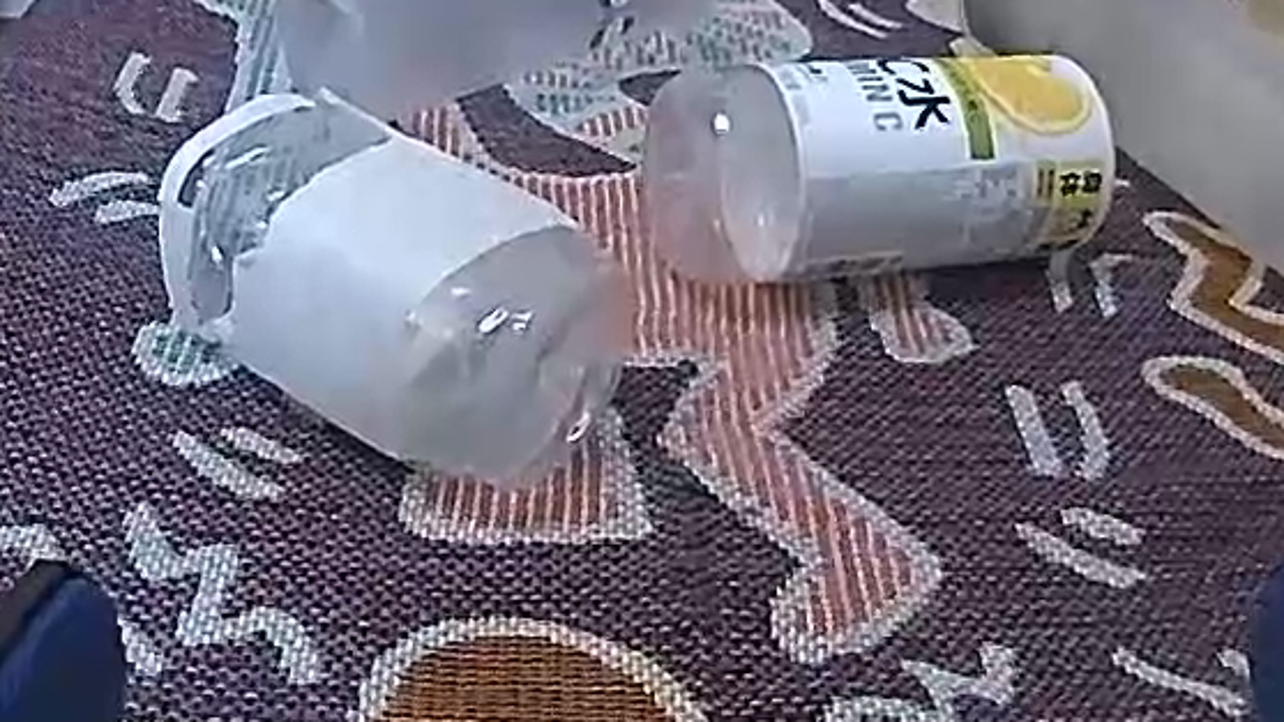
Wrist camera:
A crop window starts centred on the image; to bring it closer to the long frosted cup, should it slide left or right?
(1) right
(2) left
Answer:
1
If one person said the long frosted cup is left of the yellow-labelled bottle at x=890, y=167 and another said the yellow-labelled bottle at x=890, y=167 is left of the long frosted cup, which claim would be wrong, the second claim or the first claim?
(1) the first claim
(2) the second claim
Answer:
1
